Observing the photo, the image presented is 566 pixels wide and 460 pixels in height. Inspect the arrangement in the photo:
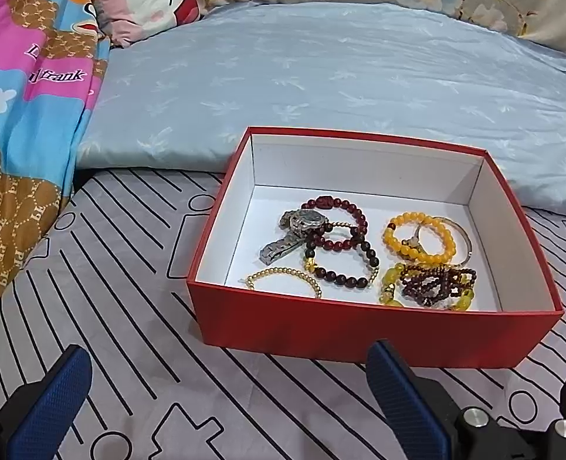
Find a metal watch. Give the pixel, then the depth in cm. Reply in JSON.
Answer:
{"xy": [299, 230], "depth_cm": 28.8}

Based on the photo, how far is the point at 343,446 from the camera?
177mm

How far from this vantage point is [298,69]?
1.674 feet

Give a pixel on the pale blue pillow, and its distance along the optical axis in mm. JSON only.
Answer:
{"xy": [343, 77], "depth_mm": 489}

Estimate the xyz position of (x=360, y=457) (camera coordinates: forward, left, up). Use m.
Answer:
(0.172, -0.049, -0.126)

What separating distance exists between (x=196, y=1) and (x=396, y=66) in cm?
66.5

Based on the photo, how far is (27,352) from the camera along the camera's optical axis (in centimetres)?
20.4

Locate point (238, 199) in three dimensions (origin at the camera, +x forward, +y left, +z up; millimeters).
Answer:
(292, 36, 25)

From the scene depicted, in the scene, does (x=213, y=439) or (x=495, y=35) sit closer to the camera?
(x=213, y=439)

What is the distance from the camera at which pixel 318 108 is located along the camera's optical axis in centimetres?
40.6

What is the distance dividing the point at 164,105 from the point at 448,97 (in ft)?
1.293

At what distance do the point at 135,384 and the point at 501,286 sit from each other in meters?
0.280

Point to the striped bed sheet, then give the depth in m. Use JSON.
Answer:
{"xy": [202, 447], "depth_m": 0.174}

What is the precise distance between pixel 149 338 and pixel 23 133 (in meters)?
0.315

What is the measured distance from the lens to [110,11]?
636mm

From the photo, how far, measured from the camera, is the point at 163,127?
0.371m

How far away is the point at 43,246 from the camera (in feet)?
0.940

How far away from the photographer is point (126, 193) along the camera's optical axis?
342mm

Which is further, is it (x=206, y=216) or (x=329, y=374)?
(x=206, y=216)

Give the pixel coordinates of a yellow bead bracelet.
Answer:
[419, 236]

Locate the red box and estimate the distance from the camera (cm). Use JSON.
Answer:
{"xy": [349, 335], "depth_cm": 19.4}

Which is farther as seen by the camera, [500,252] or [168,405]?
[500,252]
